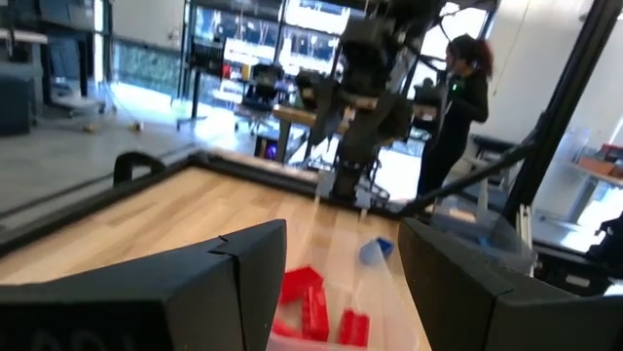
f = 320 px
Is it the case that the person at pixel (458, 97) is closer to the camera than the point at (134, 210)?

No.

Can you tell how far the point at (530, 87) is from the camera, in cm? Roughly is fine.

364

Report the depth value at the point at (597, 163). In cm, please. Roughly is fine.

320

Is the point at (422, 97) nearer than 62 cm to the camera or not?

Yes.

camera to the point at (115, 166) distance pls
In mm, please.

629

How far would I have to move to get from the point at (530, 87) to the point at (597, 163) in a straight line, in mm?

1078

